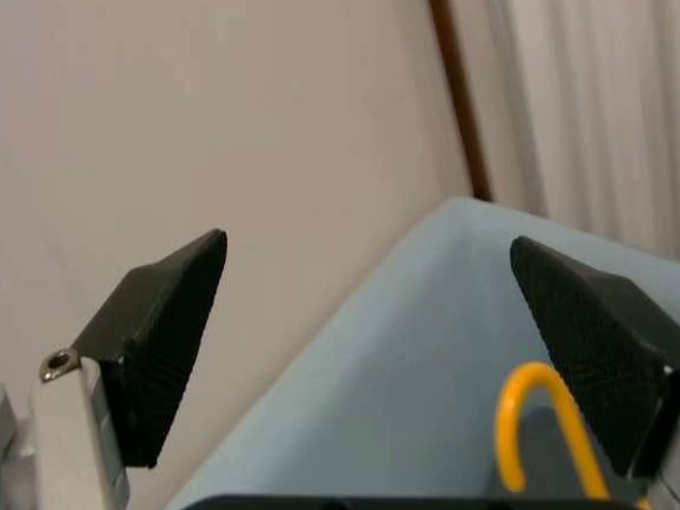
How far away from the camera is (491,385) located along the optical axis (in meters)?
0.766

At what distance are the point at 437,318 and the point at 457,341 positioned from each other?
0.064m

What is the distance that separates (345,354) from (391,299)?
0.377ft

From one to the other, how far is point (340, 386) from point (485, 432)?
0.364 metres

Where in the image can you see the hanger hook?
[509, 422]

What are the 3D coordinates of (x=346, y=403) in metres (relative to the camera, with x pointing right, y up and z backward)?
(0.009, -0.165, -0.562)

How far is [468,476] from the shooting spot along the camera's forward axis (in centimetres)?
71.5

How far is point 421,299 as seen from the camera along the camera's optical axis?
2.191 feet

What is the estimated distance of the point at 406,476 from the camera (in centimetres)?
62.1

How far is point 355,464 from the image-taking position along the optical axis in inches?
22.06

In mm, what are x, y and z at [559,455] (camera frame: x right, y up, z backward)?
(416, -284, -718)

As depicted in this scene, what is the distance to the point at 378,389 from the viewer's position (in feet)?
1.947

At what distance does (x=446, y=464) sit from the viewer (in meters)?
0.681

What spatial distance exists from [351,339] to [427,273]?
186 millimetres

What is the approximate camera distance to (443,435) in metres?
0.678
